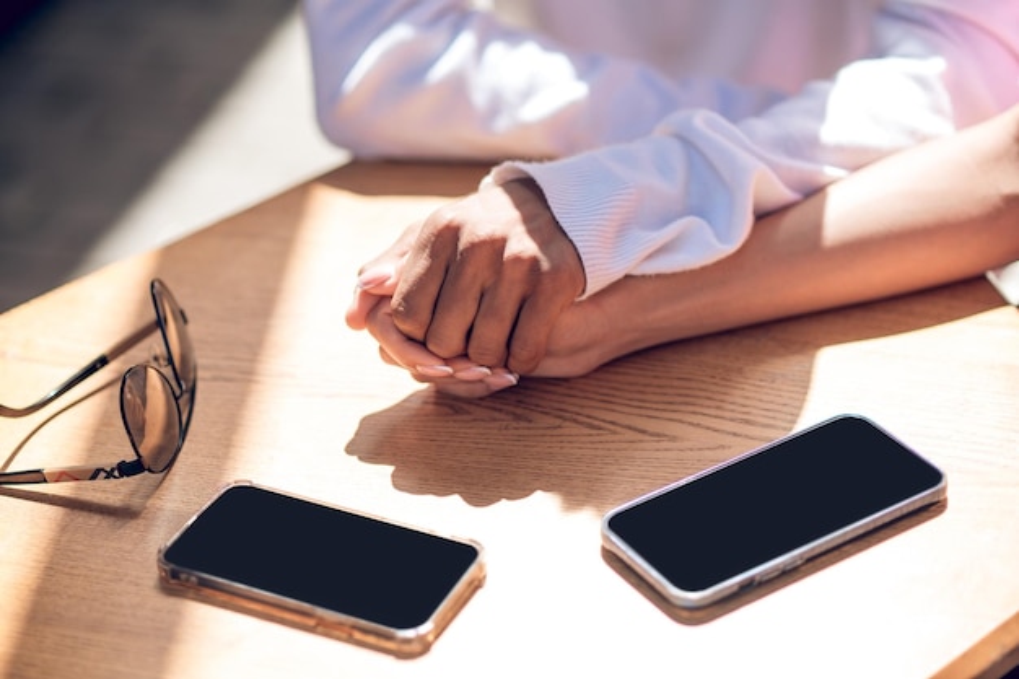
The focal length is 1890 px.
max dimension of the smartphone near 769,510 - 133 mm
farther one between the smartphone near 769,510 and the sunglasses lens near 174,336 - the sunglasses lens
